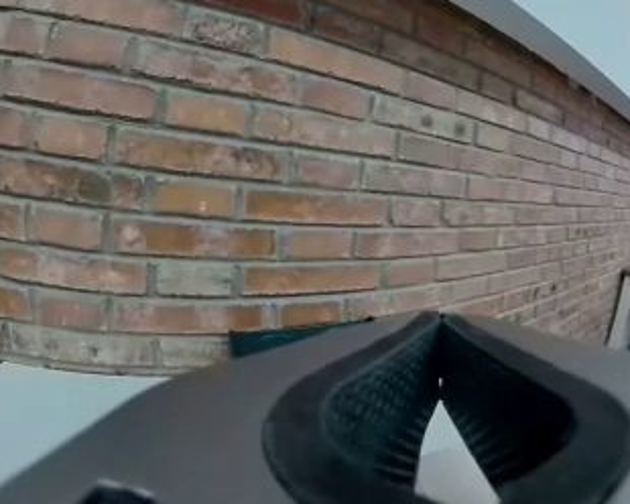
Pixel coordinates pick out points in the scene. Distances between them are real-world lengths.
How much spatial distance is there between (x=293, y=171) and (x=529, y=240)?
2.123ft

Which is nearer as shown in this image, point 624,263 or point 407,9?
point 407,9

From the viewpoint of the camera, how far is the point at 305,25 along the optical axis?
0.403 m

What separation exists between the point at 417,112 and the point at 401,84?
6.2 centimetres

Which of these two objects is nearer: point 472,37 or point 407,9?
point 407,9

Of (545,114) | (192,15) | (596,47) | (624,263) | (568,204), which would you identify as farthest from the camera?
(624,263)

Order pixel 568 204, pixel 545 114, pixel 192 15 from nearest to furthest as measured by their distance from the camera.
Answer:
pixel 192 15 → pixel 545 114 → pixel 568 204

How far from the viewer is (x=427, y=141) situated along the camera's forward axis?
519 millimetres

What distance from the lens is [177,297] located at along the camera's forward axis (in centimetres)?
49.2

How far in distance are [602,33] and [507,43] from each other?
297mm

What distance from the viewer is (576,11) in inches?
14.21

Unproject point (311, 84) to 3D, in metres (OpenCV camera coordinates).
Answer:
(-0.018, -0.250, 0.438)

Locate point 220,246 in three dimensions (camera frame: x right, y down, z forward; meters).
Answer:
(-0.138, -0.005, 0.485)

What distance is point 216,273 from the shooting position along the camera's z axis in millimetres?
496

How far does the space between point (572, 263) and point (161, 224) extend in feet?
3.669

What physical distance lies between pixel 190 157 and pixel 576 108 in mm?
1004

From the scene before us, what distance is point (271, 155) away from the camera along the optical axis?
46.0cm

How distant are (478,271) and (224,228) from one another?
0.540m

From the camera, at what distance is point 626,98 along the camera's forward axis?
0.517m

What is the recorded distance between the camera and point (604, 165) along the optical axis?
2.474 feet

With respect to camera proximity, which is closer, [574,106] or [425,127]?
[425,127]

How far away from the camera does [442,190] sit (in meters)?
0.561

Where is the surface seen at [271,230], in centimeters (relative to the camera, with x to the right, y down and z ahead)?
(-6.6, -3.1, 49.6)
